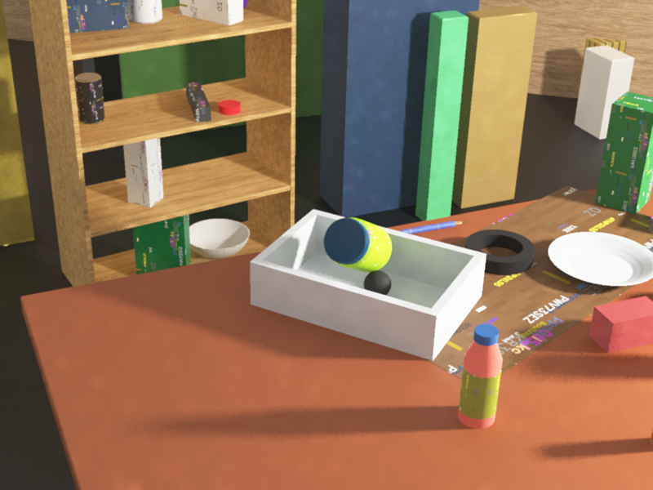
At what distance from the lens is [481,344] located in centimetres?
123.5

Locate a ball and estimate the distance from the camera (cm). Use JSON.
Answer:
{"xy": [378, 282], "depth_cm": 152.5}

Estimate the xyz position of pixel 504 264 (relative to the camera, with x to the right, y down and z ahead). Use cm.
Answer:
(28.8, 3.1, 161.5)

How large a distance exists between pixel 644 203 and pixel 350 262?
0.690 meters

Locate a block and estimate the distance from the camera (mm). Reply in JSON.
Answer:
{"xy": [623, 324], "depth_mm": 1423}

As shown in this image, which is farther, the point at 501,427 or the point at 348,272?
the point at 348,272

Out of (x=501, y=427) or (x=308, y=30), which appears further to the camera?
(x=308, y=30)

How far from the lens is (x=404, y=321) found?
1.407 meters

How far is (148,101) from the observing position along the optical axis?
2.769 m

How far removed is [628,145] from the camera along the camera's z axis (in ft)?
5.849

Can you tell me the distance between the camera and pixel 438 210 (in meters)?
3.207

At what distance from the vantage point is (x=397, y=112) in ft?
10.288

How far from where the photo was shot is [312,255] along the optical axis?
65.33 inches

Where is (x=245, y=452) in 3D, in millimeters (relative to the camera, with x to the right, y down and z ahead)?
(-100, 255, 1236)

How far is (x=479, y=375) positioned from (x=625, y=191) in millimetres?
722

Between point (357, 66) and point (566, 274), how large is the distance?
4.989ft

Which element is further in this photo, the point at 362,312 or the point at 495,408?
the point at 362,312

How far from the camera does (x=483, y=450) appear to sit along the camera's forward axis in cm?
124.9

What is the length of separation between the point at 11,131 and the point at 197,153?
897mm
